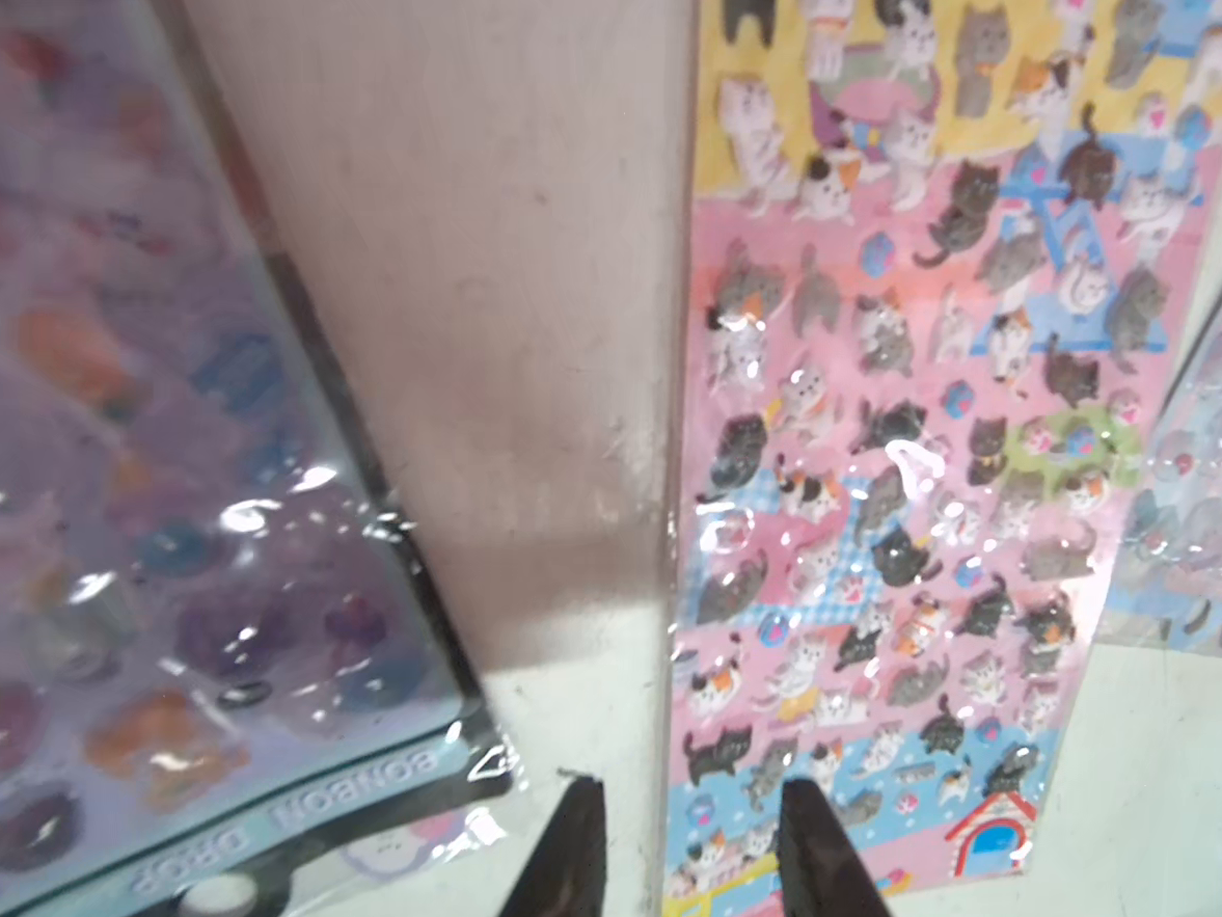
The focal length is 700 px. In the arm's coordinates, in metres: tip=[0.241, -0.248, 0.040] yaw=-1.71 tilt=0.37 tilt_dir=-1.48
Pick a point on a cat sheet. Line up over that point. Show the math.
Cat sheet: pixel (985, 1)
Spot straight below the gripper: (630, 684)
Error right in the picture: about 0.054 m
Error up in the picture: about 0.097 m
Picture right, in the arm's axes = (cos(yaw), sin(yaw)) = (cos(-1.71), sin(-1.71)) = (-0.139, -0.990)
Picture up, in the arm's axes = (-sin(yaw), cos(yaw)) = (0.990, -0.139)
Move = error right * picture right + error up * picture up = 0.054 * (-0.139, -0.990) + 0.097 * (0.990, -0.139) = (0.089, -0.067) m
Target = tip + move = (0.241, -0.248) + (0.089, -0.067) = (0.330, -0.315) m
Length of the move = sqrt(0.089^2 + (-0.067)^2) = 0.111 m
Lined up before moving (within 0.02 m)? 0.111 >= 0.02, so no
